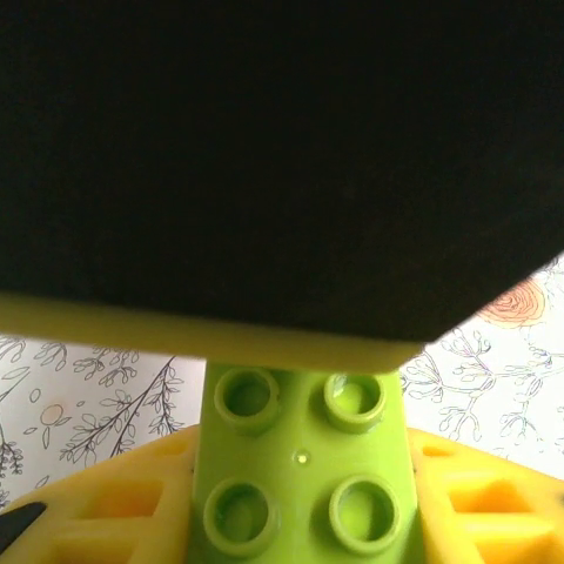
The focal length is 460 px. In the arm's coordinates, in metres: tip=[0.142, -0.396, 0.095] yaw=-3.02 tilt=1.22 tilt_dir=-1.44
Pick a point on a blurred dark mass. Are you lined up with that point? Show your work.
Blurred dark mass: pixel (291, 153)
Going straight down, the gripper lands at: (304, 450)
Gap right in the picture ≈ 0.004 m
Gap up in the picture ≈ -0.021 m (measured parallel to the ground, though from here the point appears above the landing spot)
Picture right, in the arm's axes = (cos(yaw), sin(yaw)) = (cos(-3.02), sin(-3.02)) = (-0.993, -0.121)
Picture up, in the arm's axes = (-sin(yaw), cos(yaw)) = (0.121, -0.993)
Move = gap right · picture right + gap up · picture up = 0.004 · (-0.993, -0.121) + (-0.021) · (0.121, -0.993) = (-0.007, 0.020) m
New position = tip + move = (0.142, -0.396) + (-0.007, 0.020) = (0.135, -0.376) m
Length of the move = √((-0.007)² + 0.020²) = 0.021 m
Lined up (within 0.02 m)? 0.021 ≥ 0.02, so no
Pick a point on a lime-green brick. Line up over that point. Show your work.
Lime-green brick: pixel (297, 499)
Going straight down, the gripper lands at: (304, 450)
Gap right in the picture ≈ 0.000 m
Gap up in the picture ≈ -0.017 m
Picture right, in the arm's axes = (cos(yaw), sin(yaw)) = (cos(-3.02), sin(-3.02)) = (-0.993, -0.121)
Picture up, in the arm's axes = (-sin(yaw), cos(yaw)) = (0.121, -0.993)
Move = gap right · picture right + gap up · picture up = 0.000 · (-0.993, -0.121) + (-0.017) · (0.121, -0.993) = (-0.002, 0.017) m
New position = tip + move = (0.142, -0.396) + (-0.002, 0.017) = (0.140, -0.379) m
Length of the move = √((-0.002)² + 0.017²) = 0.017 m
Already lined up (within 0.02 m)? 0.017 < 0.02, so yes
